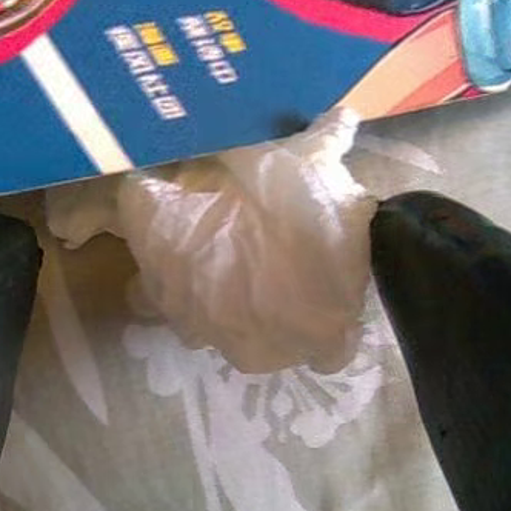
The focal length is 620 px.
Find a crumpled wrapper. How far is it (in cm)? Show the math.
Pixel: (243, 268)
Edges: (201, 159), (261, 373)
Span in pixels = √((261 − 201)² + (373 − 159)²) = 222 px
Actual span ≈ 3.6 cm
Depth = focal length × actual span / span in pixels = 620 × 3.6 / 222 = 10.1 cm
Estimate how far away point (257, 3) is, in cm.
9.0
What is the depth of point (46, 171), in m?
0.088
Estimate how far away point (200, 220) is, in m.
0.093
